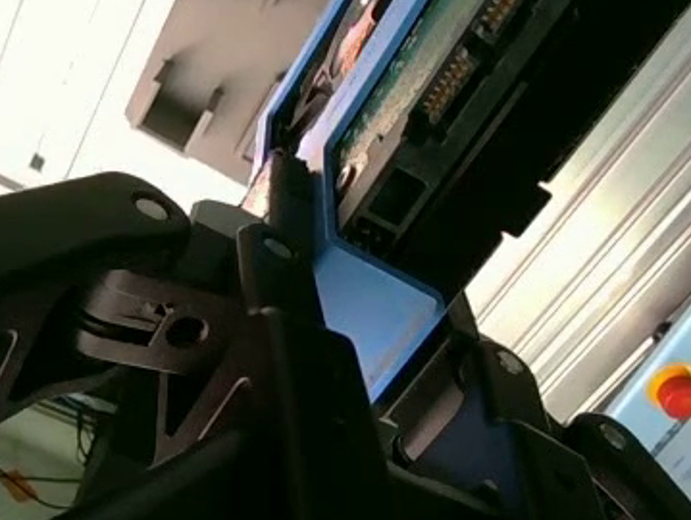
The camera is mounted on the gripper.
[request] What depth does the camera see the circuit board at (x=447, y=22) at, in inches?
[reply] About 5.1 in.
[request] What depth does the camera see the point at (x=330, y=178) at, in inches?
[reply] About 5.9 in.
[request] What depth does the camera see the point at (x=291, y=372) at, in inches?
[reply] About 3.4 in.
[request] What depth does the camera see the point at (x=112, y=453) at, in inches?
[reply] About 50.4 in.
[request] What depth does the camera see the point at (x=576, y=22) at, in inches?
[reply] About 4.6 in.
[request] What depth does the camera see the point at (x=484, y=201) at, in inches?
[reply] About 5.1 in.
